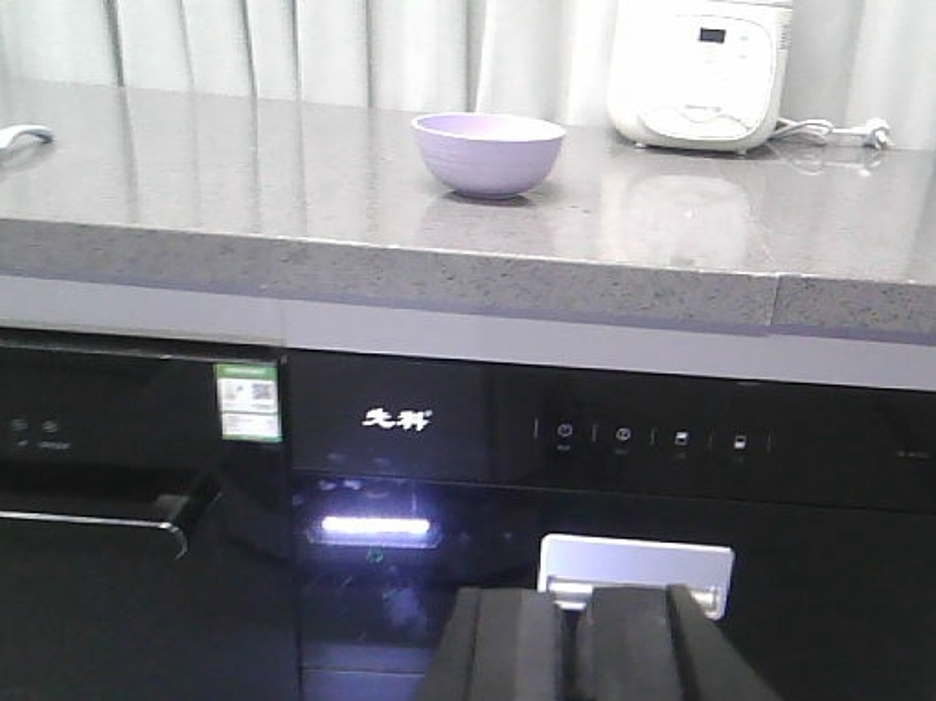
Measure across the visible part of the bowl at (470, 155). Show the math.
Real span ≈ 11.6 cm
Edges: (422, 155), (556, 155)
Apparent span = 556 - 422 = 134 px
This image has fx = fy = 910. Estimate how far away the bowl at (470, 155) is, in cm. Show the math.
Depth = focal length × real span / apparent span = 910 × 11.6 / 134 = 78.8 cm
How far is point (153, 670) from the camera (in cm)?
83.5
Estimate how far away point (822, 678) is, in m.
0.839
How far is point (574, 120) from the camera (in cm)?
124.5
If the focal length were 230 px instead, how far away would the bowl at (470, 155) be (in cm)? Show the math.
Depth = focal length × real span / apparent span = 230 × 11.6 / 134 = 19.9 cm
